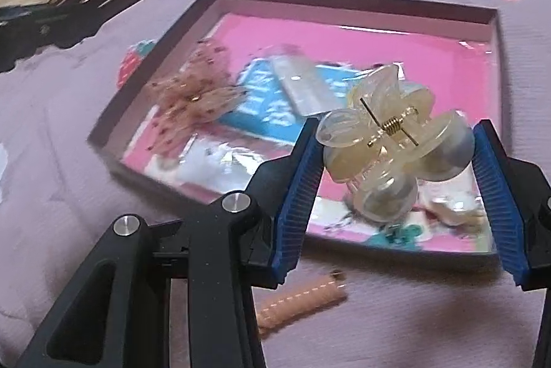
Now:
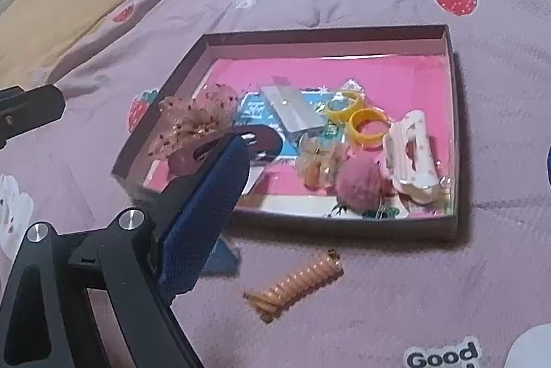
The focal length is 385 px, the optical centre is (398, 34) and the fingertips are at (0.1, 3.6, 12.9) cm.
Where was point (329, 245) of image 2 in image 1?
[334, 263]
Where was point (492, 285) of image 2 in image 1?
[518, 332]
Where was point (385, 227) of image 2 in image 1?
[408, 255]
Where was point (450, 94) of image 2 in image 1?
[495, 92]
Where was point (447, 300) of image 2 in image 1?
[465, 343]
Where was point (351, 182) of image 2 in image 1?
[368, 186]
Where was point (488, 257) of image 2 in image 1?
[519, 298]
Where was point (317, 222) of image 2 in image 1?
[324, 237]
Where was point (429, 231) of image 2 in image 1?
[455, 263]
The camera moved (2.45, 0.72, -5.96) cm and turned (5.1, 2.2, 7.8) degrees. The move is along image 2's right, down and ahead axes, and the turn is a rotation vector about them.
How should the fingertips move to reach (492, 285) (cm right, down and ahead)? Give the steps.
Same point in image 1: (518, 332)
Lens distortion: too large to triangulate
Depth ≈ 21.3 cm
Right of the camera ≈ 6.3 cm
Down from the camera ≈ 16.9 cm
From the fingertips = (right, down, depth) - fingertips = (6.3, 16.9, 21.3) - (0.1, 3.6, 12.9) = (6.2, 13.3, 8.4) cm
If I closed now, would that point be between the fingertips? no
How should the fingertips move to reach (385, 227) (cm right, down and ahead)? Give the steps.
Same point in image 1: (408, 255)
Lens distortion: too large to triangulate
Depth ≈ 23.5 cm
Right of the camera ≈ -0.9 cm
Down from the camera ≈ 12.9 cm
From the fingertips = (right, down, depth) - fingertips = (-0.9, 12.9, 23.5) - (0.1, 3.6, 12.9) = (-1.0, 9.3, 10.6) cm
If I closed now, would that point be between the fingertips? no
